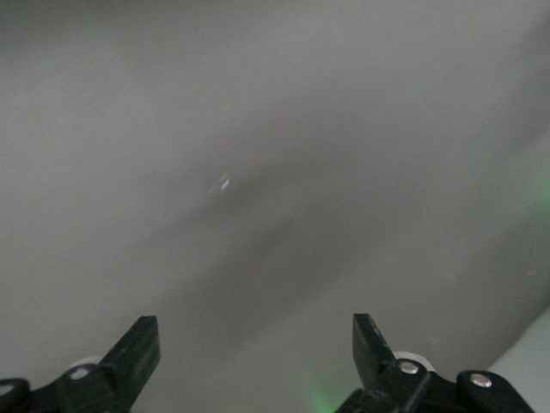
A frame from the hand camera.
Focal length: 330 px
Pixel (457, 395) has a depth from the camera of 3.8in.
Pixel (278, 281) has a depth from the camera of 21.3in.
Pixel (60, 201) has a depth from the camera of 15.6in.
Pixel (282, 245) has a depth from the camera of 20.8in.
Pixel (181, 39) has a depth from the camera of 16.0in.
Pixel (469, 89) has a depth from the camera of 23.6in.
